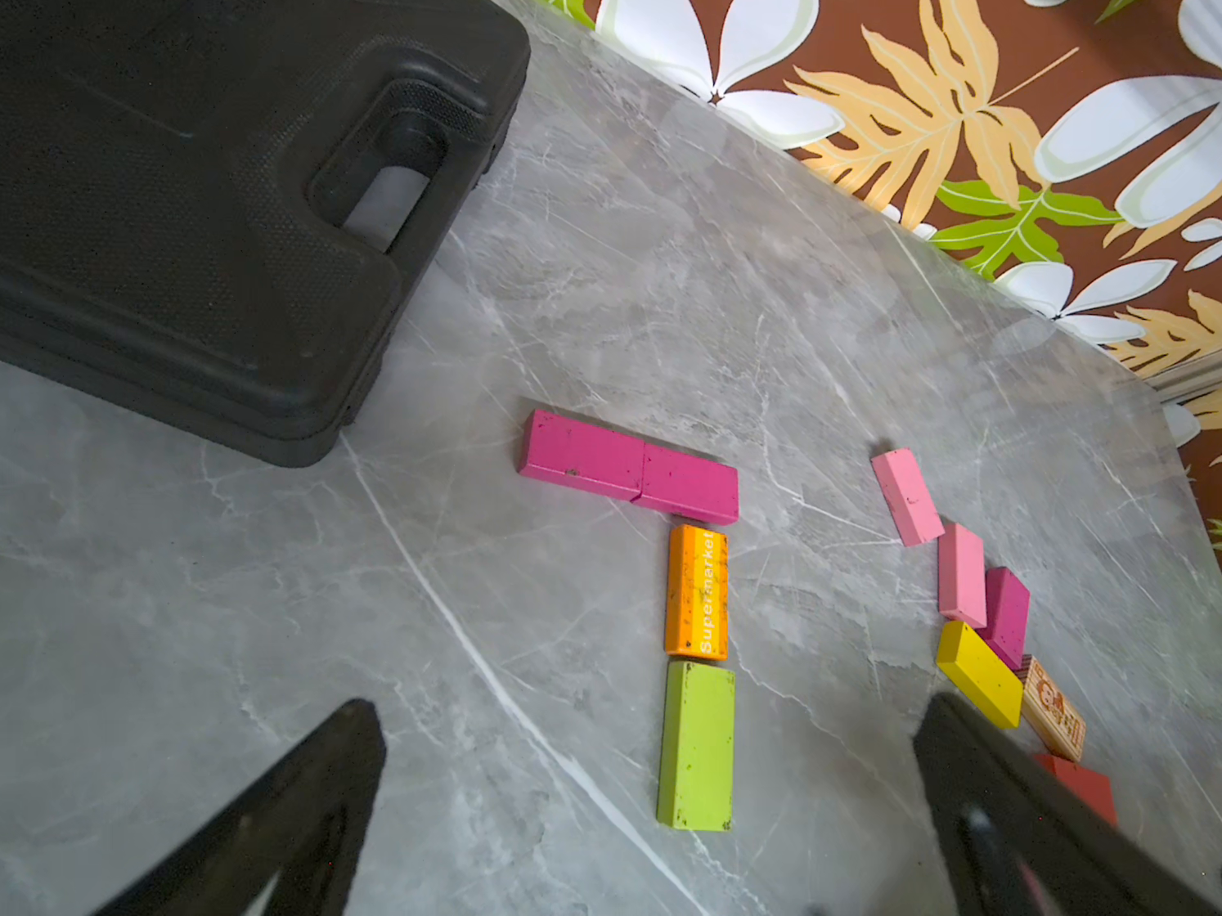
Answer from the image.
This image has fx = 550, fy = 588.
Operator: Ignore everything else; how wide is the orange block seen at (697, 594) in millimetres? Tell me briefly.
Robot: That'd be about 31mm.
Operator: Estimate the camera's range to the magenta bar seen at (627, 467). (in millimetres) Tell me briefly.
Robot: 278mm, roughly.
Operator: Say the depth of the orange block seen at (697, 594). (in millimetres) Tell me briefly.
Robot: 272mm, roughly.
